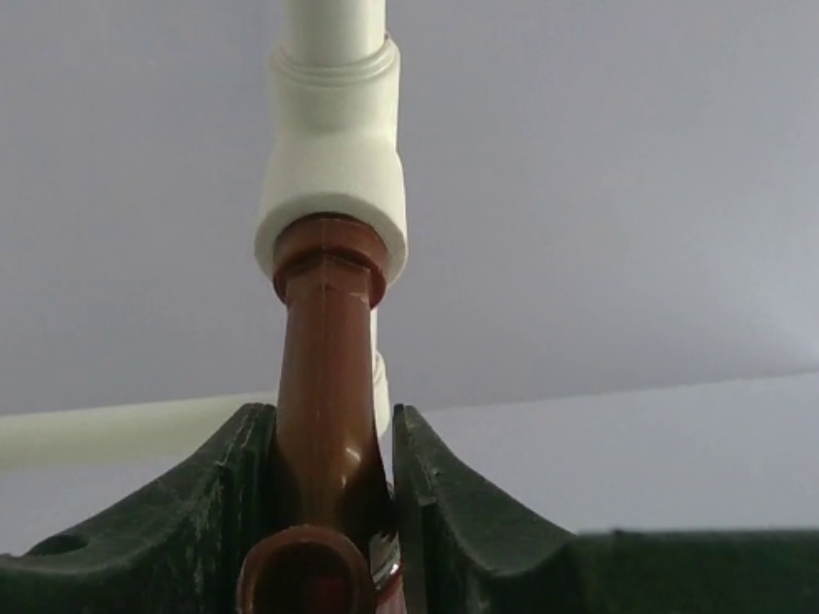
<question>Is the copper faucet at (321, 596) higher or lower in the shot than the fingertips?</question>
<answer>lower</answer>
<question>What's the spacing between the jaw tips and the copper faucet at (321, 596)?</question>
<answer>5.7cm</answer>
